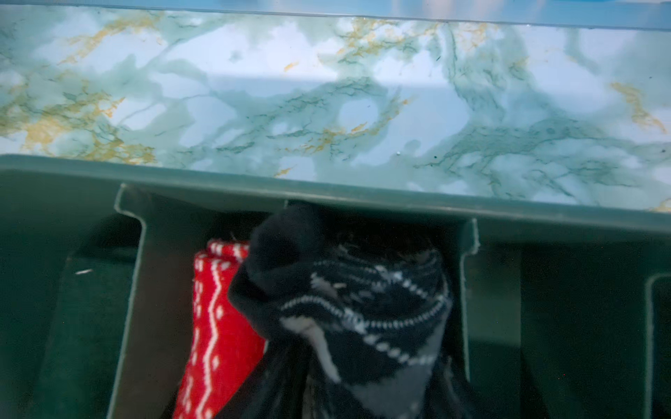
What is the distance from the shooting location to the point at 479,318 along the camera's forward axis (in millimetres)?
138

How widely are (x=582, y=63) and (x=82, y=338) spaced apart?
30.8cm

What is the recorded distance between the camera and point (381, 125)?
0.525 ft

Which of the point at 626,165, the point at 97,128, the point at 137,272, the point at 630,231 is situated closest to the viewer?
the point at 630,231

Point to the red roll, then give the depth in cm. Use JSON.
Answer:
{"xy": [217, 326], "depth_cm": 9.0}

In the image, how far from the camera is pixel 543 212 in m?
0.07

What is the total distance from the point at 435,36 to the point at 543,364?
19.7 cm

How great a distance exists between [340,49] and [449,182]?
0.389 feet

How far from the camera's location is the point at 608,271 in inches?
3.45

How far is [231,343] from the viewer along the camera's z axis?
89 mm

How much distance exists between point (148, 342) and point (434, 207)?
0.391ft

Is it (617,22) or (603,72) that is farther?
(617,22)

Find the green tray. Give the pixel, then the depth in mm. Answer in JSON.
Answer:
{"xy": [327, 189], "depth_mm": 72}

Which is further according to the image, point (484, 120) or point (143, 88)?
point (143, 88)

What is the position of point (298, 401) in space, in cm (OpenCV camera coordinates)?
(-1.7, 5.8, 7.3)

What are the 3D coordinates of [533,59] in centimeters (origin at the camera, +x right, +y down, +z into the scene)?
(12.2, -9.2, 15.9)

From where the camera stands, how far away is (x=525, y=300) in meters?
0.13

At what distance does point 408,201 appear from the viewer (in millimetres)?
70

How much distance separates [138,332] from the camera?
88mm
